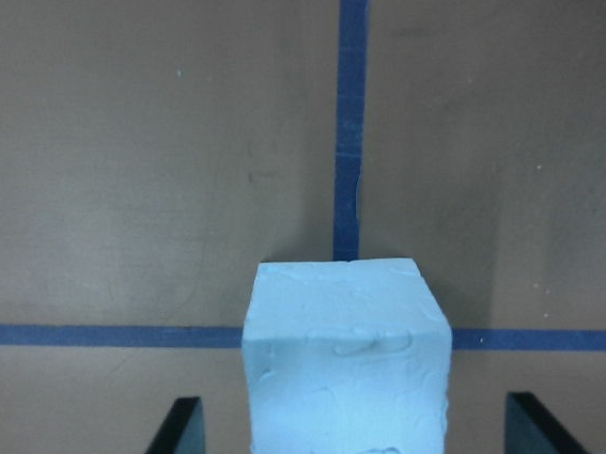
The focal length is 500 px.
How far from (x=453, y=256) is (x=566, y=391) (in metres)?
0.083

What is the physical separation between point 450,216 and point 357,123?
5.1cm

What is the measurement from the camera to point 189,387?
0.215 metres

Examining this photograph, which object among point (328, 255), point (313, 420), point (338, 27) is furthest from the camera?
point (328, 255)

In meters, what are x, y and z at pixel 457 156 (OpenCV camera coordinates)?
(0.058, -0.026, 0.184)

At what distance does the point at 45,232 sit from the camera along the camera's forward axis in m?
0.195

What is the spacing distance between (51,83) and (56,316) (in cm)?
9.3

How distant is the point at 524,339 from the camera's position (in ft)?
0.675

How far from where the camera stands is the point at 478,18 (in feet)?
0.557

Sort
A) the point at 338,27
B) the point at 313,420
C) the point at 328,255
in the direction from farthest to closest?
the point at 328,255 > the point at 338,27 > the point at 313,420

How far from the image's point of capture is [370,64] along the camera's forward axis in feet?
0.573

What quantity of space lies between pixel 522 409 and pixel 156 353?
0.471ft

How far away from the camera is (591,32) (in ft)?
0.558

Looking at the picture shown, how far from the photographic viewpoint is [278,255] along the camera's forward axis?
0.645ft

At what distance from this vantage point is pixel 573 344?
0.206 m

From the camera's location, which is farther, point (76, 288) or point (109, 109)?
point (76, 288)

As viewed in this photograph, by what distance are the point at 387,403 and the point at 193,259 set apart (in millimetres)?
94

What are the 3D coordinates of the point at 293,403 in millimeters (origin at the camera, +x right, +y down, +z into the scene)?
(-3, 52, 146)

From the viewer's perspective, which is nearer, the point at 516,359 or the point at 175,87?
the point at 175,87

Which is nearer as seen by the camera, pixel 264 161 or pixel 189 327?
pixel 264 161

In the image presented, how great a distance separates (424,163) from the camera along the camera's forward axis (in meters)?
0.185

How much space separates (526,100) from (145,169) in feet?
0.465

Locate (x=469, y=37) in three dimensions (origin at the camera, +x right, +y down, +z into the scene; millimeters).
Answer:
(58, -66, 172)
